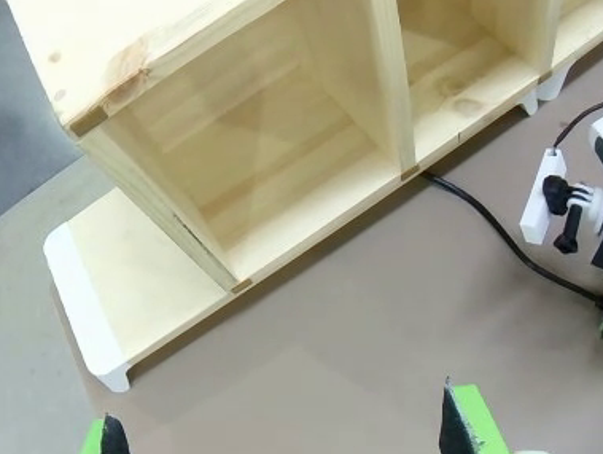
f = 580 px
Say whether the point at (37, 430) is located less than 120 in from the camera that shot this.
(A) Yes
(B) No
A
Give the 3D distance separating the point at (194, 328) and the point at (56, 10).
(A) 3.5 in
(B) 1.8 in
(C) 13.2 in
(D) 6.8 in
C
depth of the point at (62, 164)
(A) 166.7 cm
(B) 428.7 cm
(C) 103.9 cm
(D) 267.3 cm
A
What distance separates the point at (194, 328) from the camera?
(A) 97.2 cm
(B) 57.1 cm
B
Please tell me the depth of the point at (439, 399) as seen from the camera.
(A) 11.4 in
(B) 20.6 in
B
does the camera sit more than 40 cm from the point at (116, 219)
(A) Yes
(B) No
A
